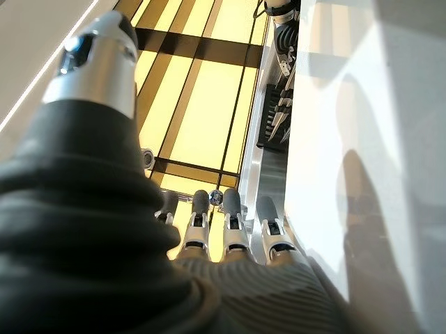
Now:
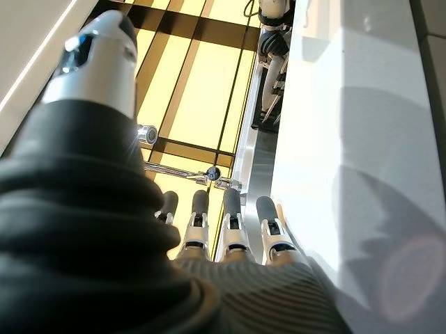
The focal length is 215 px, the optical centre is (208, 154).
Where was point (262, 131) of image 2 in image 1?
[268, 151]
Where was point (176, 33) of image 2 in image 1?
[178, 53]
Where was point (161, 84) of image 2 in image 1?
[162, 104]
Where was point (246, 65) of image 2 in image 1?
[248, 83]
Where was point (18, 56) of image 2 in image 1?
[18, 80]
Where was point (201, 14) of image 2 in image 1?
[203, 35]
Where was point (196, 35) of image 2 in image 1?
[198, 55]
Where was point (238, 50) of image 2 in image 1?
[240, 68]
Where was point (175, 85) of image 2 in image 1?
[176, 106]
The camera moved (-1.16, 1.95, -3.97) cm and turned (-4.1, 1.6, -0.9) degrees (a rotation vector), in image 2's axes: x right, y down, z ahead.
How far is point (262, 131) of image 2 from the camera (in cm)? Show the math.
Match in image 1: (268, 151)
Lens distortion: small
With the camera's turn undone = (268, 151) rotated by (4.1, -1.6, 0.9) degrees = (262, 137)
Disparity in y = 137 - 131 = 6 px, too small to triangulate
Depth ≈ 64.1 cm
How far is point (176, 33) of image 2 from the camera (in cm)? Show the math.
Match in image 1: (178, 53)
Lens distortion: small
With the camera's turn undone = (178, 53) rotated by (4.1, -1.6, 0.9) degrees = (172, 33)
Disparity in x = 172 - 176 = -4 px, too small to triangulate
Depth ≈ 101.7 cm
